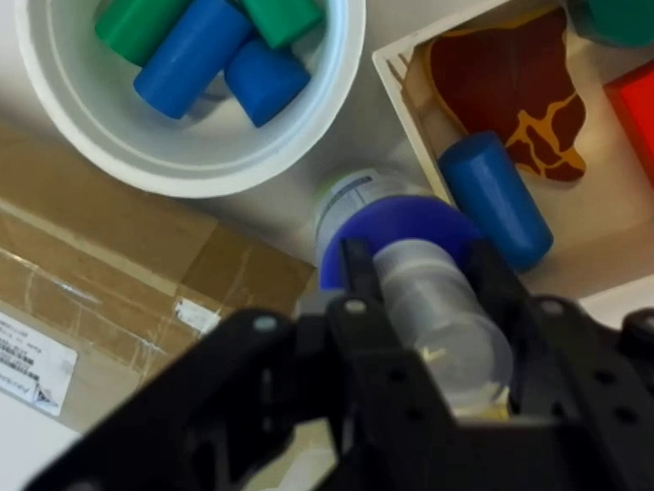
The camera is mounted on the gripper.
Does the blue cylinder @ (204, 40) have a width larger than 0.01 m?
Yes.
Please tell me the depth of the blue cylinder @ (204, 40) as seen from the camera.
About 0.291 m.
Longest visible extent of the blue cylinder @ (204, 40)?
About 0.061 m.
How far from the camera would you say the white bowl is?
About 0.296 m.
